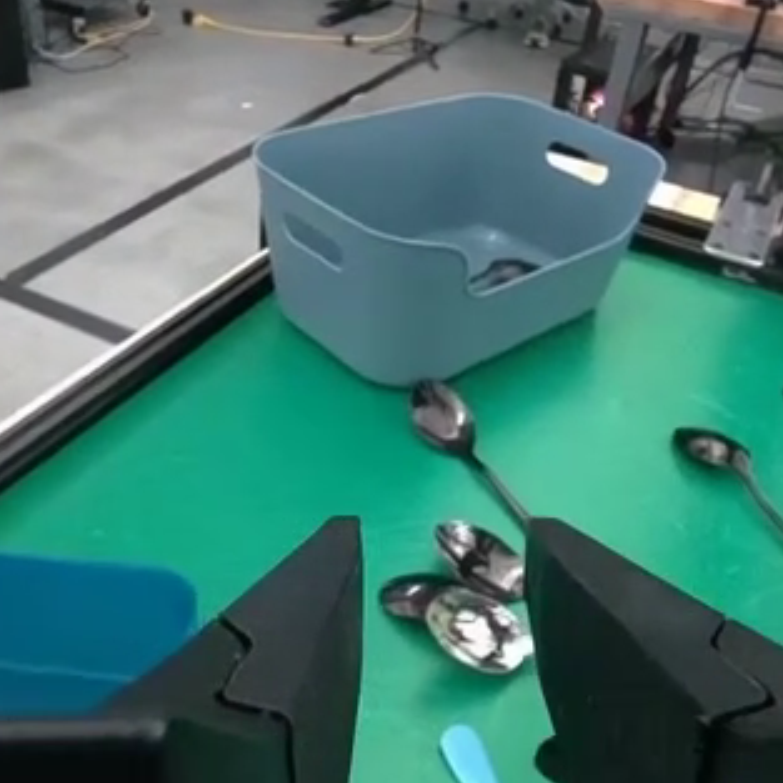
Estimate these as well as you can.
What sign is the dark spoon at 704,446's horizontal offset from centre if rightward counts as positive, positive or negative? positive
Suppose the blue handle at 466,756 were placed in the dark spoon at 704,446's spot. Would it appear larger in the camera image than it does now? no
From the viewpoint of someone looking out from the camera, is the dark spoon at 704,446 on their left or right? right
